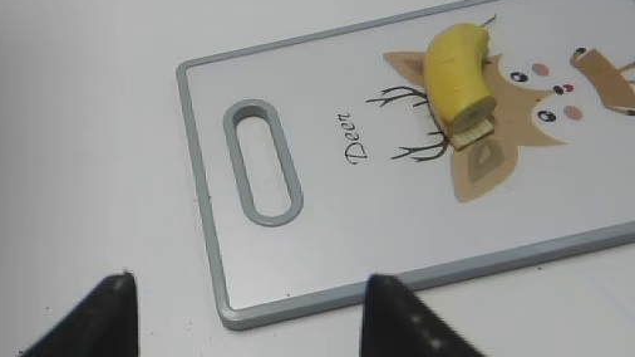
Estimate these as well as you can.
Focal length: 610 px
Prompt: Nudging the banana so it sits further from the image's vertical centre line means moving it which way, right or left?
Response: Right

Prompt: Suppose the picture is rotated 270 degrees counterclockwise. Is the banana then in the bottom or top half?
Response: Bottom

